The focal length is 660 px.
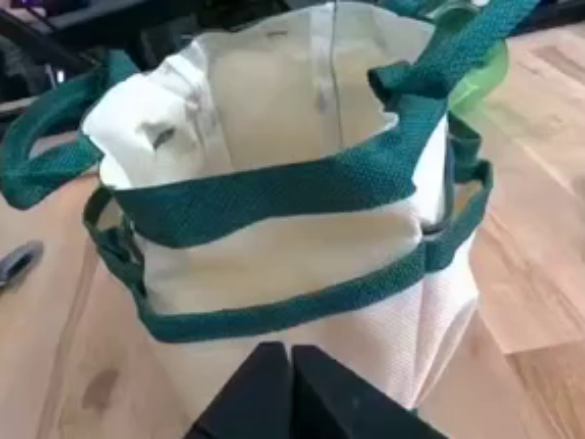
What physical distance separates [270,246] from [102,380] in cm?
18.8

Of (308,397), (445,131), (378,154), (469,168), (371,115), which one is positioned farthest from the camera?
(371,115)

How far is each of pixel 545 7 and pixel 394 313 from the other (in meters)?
0.647

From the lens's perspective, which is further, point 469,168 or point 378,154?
point 469,168

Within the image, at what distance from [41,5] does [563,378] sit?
3.275 ft

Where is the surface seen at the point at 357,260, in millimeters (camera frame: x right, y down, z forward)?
(19, 13, 201)

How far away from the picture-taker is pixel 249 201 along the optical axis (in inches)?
7.60

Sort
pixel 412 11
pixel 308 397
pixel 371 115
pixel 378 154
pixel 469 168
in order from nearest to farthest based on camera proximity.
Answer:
1. pixel 308 397
2. pixel 378 154
3. pixel 469 168
4. pixel 412 11
5. pixel 371 115

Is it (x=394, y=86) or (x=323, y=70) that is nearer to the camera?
(x=394, y=86)

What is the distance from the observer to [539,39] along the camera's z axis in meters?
0.703

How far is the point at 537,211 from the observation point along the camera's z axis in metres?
0.420

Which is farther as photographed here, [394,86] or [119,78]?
[119,78]

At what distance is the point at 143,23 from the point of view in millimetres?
1125

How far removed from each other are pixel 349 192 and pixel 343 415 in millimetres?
119

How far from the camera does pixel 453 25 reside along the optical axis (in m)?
0.215

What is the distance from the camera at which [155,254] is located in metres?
0.204

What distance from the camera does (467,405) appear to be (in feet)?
0.954

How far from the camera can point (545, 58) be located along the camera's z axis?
2.143 ft

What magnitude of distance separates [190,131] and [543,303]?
19.7 centimetres

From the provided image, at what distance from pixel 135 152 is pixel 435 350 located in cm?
14.0

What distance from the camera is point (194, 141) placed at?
0.331m

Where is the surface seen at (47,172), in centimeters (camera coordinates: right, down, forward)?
(-8.0, -1.5, 21.0)

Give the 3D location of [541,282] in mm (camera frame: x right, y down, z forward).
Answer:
(130, 34, 359)
